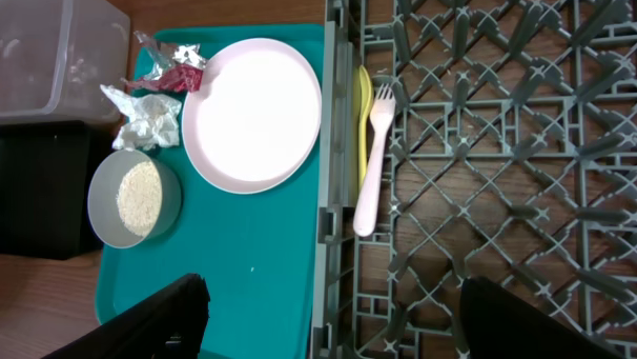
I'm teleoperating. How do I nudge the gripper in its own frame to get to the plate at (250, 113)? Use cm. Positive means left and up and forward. [10.4, -4.2, 33.7]
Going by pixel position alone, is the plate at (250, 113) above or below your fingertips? above
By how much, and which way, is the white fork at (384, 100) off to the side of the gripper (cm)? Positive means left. -4.9
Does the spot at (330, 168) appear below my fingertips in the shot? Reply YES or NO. NO
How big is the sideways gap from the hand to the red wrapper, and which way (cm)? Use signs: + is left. 18.9
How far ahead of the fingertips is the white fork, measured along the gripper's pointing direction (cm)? 26.6
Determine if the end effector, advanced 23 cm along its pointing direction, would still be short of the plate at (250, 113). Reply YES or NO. YES
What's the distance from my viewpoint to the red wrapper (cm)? 41.7
